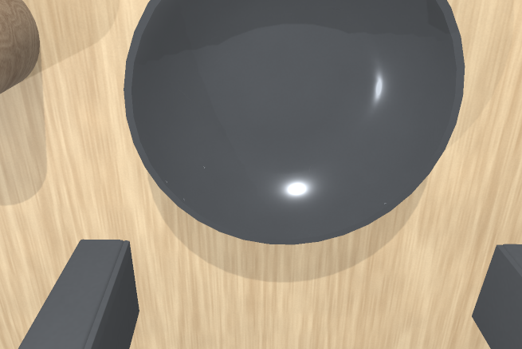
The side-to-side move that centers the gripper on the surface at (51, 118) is ten centimetres left.
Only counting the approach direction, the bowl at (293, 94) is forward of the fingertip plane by thirteen centimetres.
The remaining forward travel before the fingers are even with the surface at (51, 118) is thirteen centimetres.
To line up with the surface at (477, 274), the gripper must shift right.
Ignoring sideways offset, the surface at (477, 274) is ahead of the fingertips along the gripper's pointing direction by thirteen centimetres.
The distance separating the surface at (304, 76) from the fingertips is thirteen centimetres.
